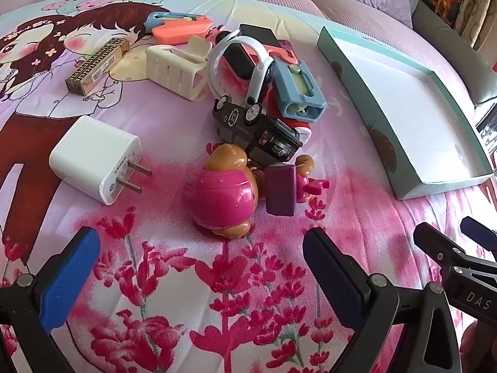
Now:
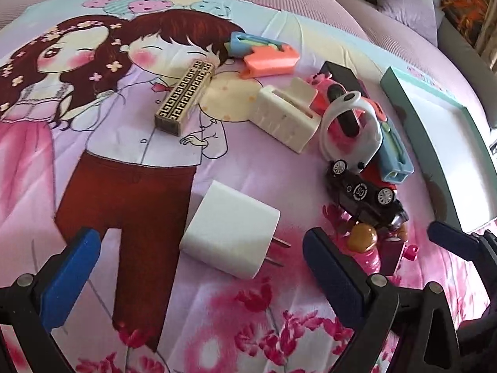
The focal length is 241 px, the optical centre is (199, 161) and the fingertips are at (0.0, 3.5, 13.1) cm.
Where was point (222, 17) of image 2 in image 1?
[154, 4]
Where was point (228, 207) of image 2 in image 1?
[88, 133]
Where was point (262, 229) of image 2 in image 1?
[113, 150]
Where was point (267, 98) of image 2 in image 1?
[155, 53]
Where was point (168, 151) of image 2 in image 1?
[72, 106]
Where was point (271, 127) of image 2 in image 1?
[164, 79]
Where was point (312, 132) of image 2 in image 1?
[193, 74]
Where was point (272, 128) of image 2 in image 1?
[165, 81]
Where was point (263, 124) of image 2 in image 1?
[158, 79]
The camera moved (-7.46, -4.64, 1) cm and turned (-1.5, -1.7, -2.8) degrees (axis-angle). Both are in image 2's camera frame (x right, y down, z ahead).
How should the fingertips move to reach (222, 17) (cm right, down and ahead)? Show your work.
In image 1: (154, 4)
Lens distortion: too large to triangulate
Depth by eye: about 27.6 cm
Right of the camera: about 3.0 cm
Down from the camera: about -18.9 cm
Offset = (right, down, depth) - fingertips = (3.0, -18.9, 27.6) - (0.0, 3.5, 13.1) = (3.0, -22.4, 14.5) cm
If I closed now, would that point be between the fingertips? no
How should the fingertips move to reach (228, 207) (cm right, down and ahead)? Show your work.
In image 1: (88, 133)
Lens distortion: too large to triangulate
Depth by eye: about 12.1 cm
Right of the camera = (x - centre x) * depth / focal length = (228 - 199) * 12.1 / 241 = 1.5 cm
Down from the camera = (y - centre y) * depth / focal length = (207 - 161) * 12.1 / 241 = 2.3 cm
Offset = (right, down, depth) - fingertips = (1.5, 2.3, 12.1) - (0.0, 3.5, 13.1) = (1.5, -1.2, -1.0) cm
If I closed now, would that point be between the fingertips? maybe
